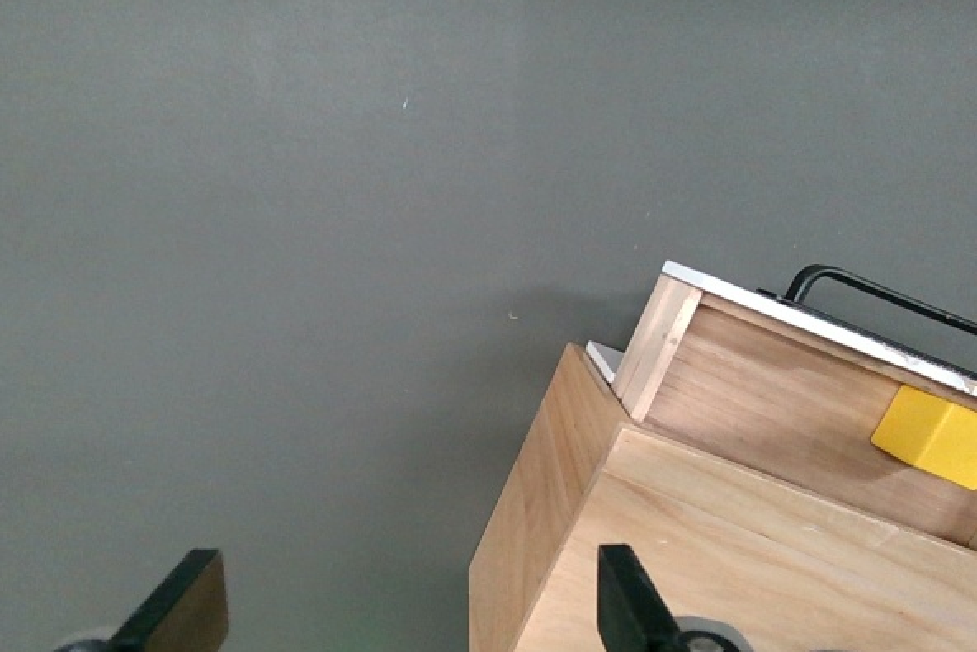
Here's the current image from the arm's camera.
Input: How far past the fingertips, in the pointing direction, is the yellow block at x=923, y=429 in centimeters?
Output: 26.2
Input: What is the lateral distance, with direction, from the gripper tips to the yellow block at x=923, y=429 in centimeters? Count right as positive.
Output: 32.6
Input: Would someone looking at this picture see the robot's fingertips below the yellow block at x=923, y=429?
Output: yes
